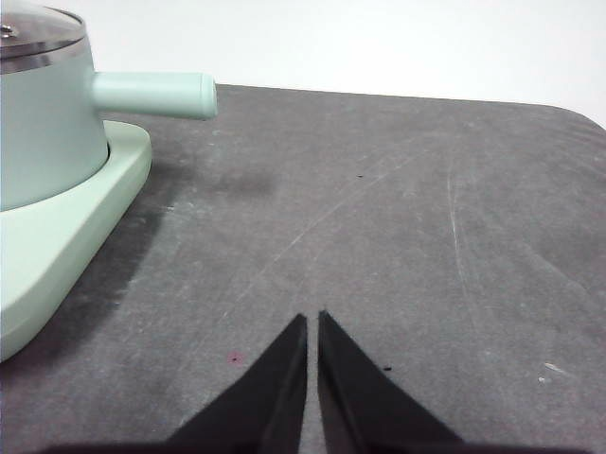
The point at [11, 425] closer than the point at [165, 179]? yes
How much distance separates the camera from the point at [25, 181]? 10.3 inches
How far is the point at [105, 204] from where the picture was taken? 11.2 inches
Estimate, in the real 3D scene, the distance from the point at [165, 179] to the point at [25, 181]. 6.4 inches
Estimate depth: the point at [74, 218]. 10.2 inches
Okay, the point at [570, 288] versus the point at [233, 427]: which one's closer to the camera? the point at [233, 427]
